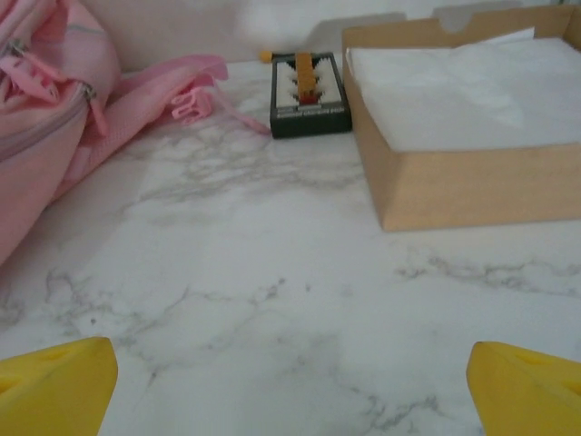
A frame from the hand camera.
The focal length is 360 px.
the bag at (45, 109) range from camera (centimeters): 24.8
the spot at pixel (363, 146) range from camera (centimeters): 25.9
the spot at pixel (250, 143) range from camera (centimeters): 30.6
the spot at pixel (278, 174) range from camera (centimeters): 27.0
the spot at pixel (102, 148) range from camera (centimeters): 29.5
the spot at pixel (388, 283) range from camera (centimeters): 19.1
